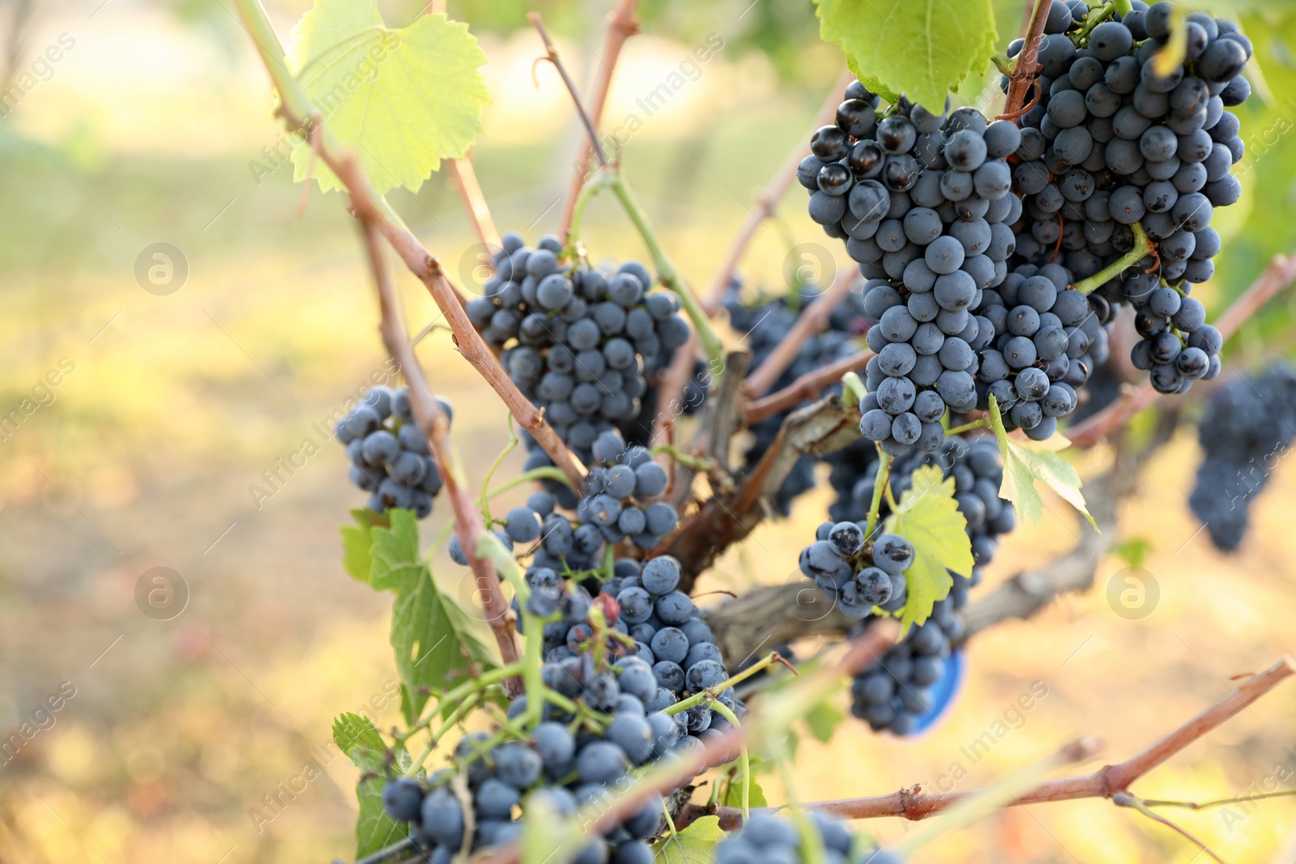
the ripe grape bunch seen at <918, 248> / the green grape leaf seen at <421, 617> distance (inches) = 10
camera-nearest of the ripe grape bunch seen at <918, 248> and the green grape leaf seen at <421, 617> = ripe grape bunch
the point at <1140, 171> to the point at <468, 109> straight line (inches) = 11
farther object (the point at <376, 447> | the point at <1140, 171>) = point at <376, 447>
